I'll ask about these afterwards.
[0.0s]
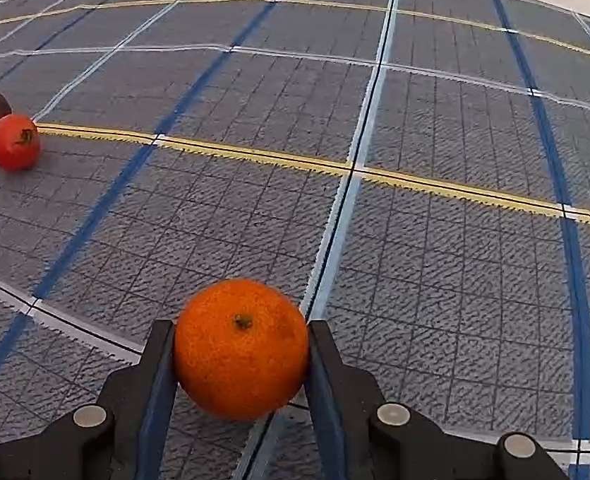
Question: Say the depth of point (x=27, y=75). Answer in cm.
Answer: 29.1 cm

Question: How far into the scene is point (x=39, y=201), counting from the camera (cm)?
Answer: 19.0 cm

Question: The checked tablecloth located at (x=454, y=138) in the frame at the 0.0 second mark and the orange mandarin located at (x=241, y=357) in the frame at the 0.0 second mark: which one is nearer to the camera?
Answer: the orange mandarin

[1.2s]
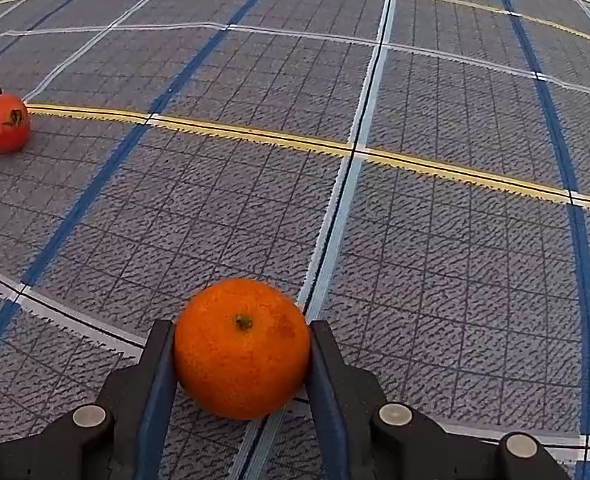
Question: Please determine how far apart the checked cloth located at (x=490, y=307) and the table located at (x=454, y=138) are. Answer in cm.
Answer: 8.9 cm

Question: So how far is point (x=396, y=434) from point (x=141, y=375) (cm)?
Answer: 5.3 cm

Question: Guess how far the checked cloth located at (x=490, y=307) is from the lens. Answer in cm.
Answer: 13.9 cm

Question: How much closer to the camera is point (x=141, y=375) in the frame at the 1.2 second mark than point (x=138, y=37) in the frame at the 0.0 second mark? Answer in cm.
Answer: 22.8 cm

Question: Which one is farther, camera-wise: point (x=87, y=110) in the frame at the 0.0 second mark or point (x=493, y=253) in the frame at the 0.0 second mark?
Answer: point (x=87, y=110) in the frame at the 0.0 second mark

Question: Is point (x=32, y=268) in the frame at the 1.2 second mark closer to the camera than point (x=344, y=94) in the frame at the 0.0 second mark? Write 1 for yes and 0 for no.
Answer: 1

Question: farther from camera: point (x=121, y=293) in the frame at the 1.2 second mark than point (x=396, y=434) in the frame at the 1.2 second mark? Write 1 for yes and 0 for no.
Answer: 1

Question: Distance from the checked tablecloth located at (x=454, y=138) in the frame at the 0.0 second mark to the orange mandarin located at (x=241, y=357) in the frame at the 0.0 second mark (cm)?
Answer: 16.8 cm

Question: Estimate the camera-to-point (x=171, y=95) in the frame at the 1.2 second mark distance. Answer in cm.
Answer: 21.9 cm

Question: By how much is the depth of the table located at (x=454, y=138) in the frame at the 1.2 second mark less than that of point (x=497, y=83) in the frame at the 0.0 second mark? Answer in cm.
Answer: 5.5 cm

